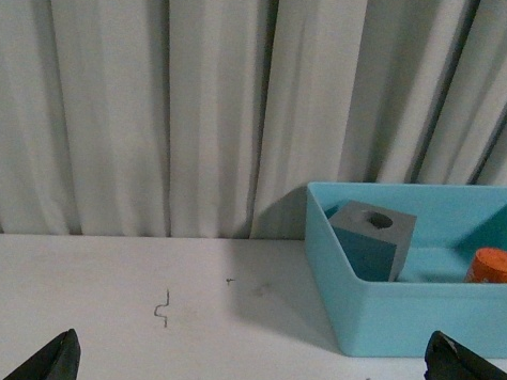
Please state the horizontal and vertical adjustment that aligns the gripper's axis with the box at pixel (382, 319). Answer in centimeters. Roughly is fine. right 16 cm / down 20 cm
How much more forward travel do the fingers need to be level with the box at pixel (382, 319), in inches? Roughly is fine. 10 in
